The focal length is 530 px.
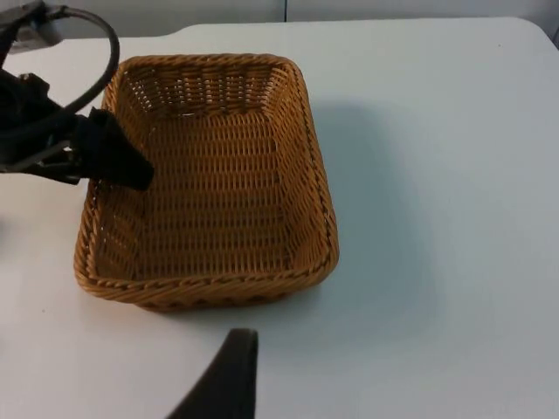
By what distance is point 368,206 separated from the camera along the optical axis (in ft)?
1.70

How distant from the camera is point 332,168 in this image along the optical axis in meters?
0.55

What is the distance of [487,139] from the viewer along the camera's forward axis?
0.58 metres

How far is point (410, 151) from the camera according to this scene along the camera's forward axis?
0.57 meters

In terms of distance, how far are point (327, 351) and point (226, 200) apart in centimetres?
17.8

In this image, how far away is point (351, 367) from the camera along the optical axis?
40.8cm

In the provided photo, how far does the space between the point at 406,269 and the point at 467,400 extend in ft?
0.40

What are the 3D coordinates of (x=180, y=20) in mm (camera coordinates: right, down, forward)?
(-143, -297, 780)

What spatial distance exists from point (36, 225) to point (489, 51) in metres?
0.58

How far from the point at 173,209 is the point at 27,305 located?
5.79 inches

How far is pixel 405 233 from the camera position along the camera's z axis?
1.627ft

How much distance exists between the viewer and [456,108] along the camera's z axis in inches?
24.35

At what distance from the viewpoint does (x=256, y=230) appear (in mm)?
488

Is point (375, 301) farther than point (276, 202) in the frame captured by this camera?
No

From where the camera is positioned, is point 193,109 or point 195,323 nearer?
point 195,323

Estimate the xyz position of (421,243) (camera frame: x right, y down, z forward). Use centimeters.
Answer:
(13.1, 1.8, 48.8)

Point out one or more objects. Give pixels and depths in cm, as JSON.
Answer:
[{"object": "basket", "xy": [218, 188], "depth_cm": 52.2}]

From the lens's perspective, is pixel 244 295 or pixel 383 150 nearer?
pixel 244 295
